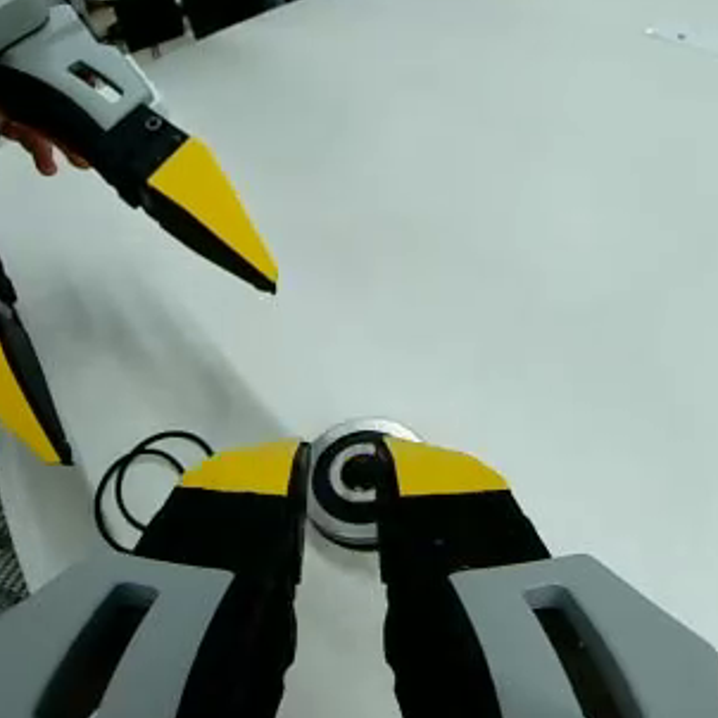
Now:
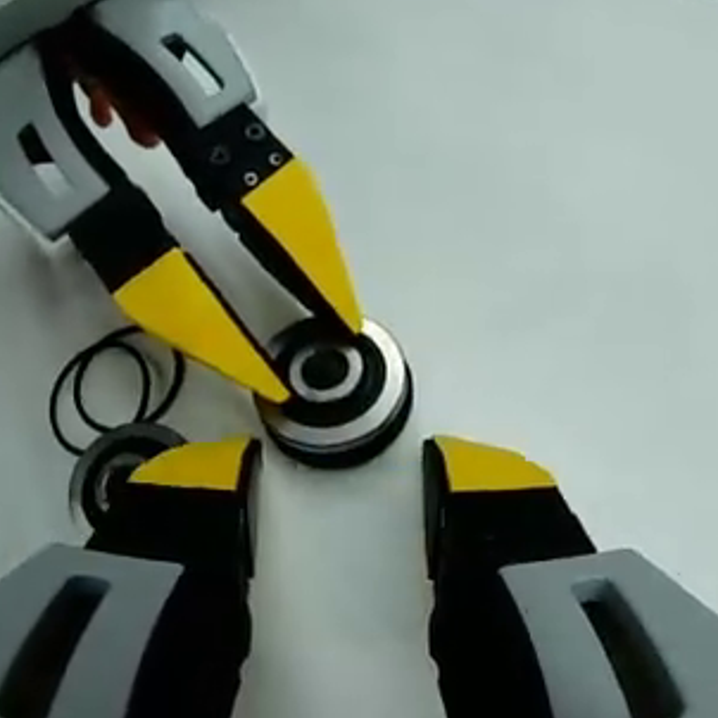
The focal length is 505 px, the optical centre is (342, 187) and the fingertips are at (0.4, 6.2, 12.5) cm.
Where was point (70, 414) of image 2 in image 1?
[114, 517]
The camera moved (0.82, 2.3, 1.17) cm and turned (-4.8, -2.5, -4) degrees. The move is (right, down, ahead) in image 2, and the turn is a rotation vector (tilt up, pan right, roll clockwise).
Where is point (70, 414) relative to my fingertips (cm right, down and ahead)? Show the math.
In image 1: (114, 517)
Lens distortion: too large to triangulate
Depth ≈ 14.3 cm
Right of the camera ≈ -9.4 cm
Down from the camera ≈ 7.8 cm
From the fingertips = (right, down, depth) - fingertips = (-9.4, 7.8, 14.3) - (0.4, 6.2, 12.5) = (-9.8, 1.6, 1.8) cm
Would the fingertips close on that exact spot? no
